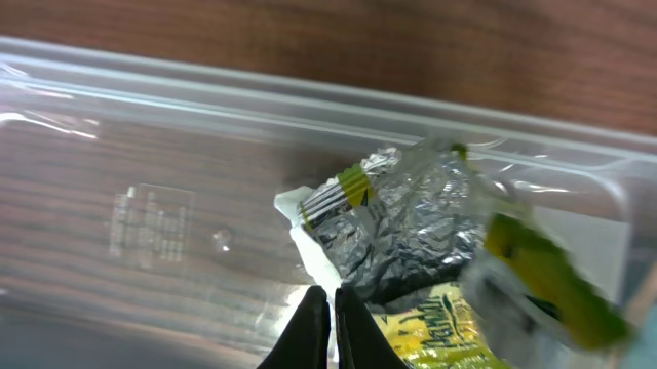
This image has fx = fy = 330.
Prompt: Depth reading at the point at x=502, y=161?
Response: Approx. 17.0 centimetres.

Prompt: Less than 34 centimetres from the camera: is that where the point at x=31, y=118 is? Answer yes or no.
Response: Yes.

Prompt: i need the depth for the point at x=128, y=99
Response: Approx. 17.7 centimetres.

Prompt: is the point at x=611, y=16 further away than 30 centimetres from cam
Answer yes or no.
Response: No.

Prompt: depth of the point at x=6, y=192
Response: Approx. 18.2 centimetres.

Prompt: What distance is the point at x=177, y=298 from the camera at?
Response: Approx. 18.1 centimetres.

